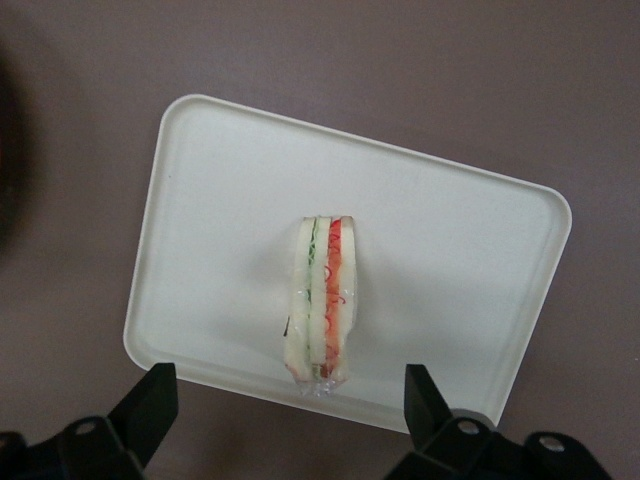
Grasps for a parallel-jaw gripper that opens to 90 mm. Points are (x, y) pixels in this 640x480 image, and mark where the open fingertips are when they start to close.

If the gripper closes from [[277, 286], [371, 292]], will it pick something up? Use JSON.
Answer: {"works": true}

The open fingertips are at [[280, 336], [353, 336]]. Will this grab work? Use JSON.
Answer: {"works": true}

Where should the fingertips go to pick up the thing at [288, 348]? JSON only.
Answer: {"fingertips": [[277, 300], [368, 308]]}

